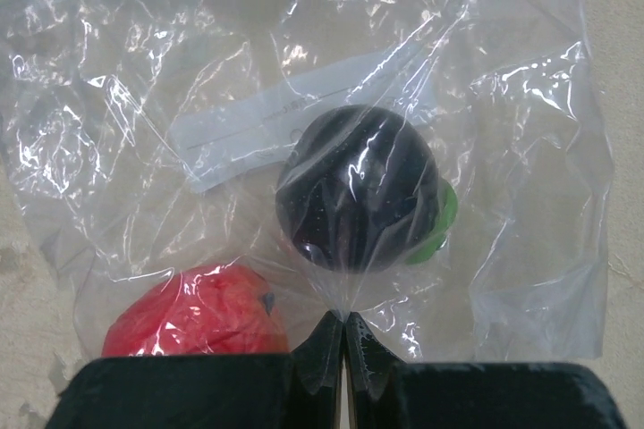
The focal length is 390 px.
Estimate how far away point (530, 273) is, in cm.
19.0
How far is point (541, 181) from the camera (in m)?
0.189
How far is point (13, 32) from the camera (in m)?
0.182
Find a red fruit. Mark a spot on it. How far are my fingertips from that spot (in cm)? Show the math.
Where the fingertips would meet: pixel (344, 315), depth ≈ 14.6 cm
Red fruit: pixel (207, 313), depth ≈ 12.4 cm
Ahead = object depth - fingertip depth = 12.4 - 14.6 = -2.2 cm
Right of the fingertips ≈ -4.3 cm
Down from the fingertips ≈ -0.6 cm
Straight-line distance = sqrt(ahead^2 + right^2 + down^2) = sqrt((-2.2)^2 + (-4.3)^2 + (-0.6)^2) = 4.9 cm
